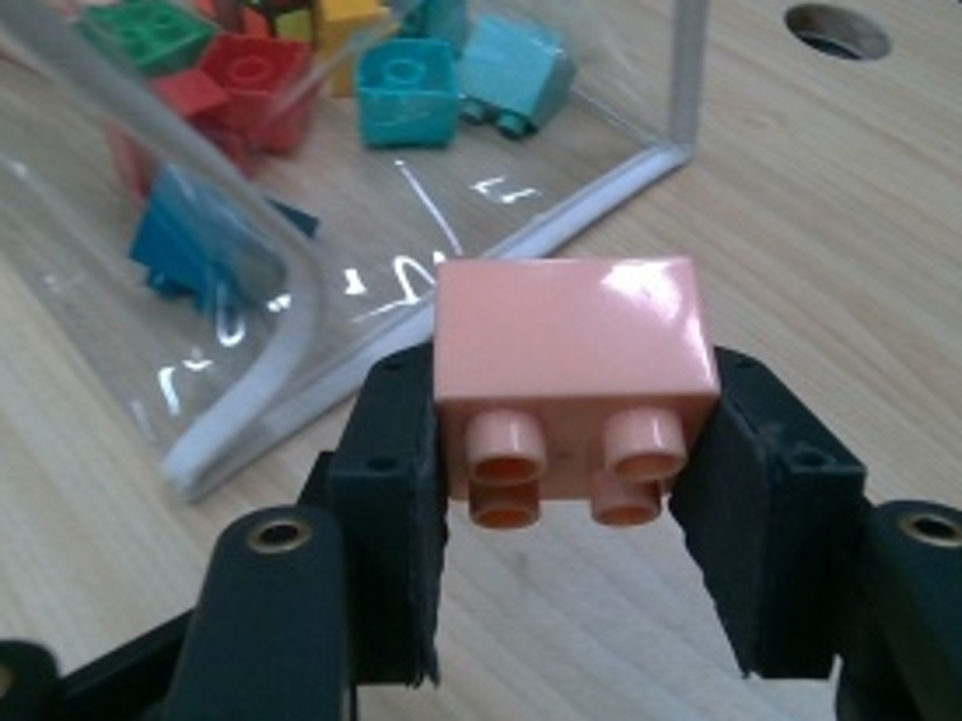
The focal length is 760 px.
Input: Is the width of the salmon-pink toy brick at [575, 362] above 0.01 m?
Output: Yes.
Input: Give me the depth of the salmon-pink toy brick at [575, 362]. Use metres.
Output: 0.086
